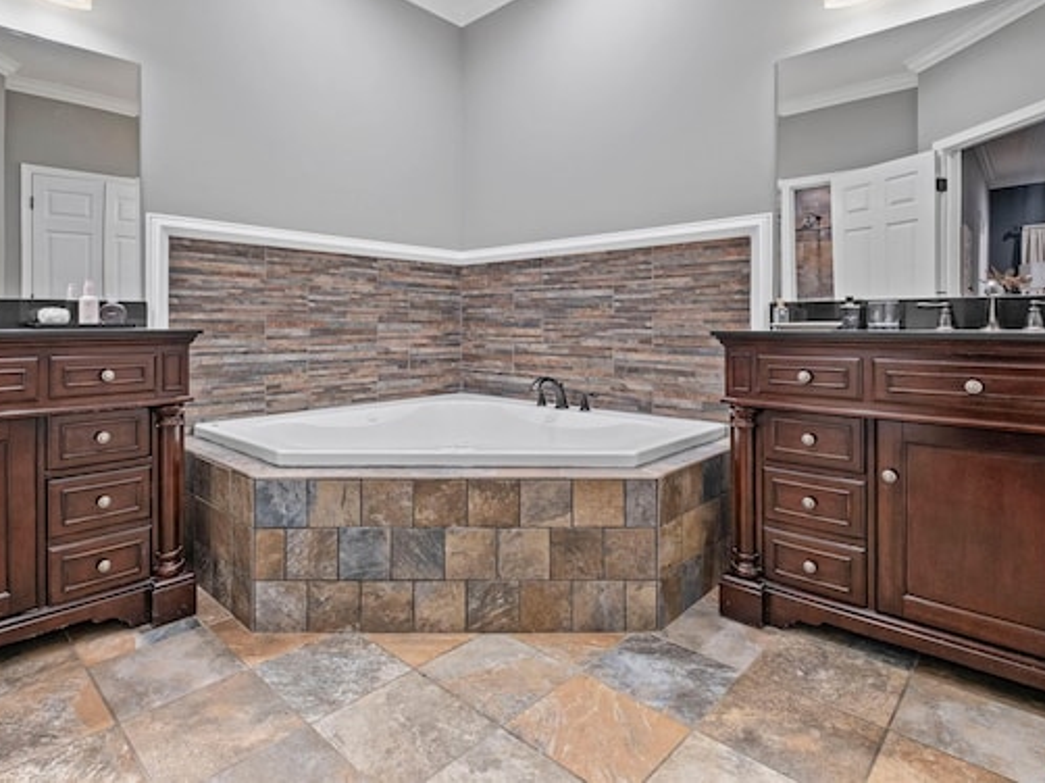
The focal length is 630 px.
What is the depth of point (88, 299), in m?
2.266
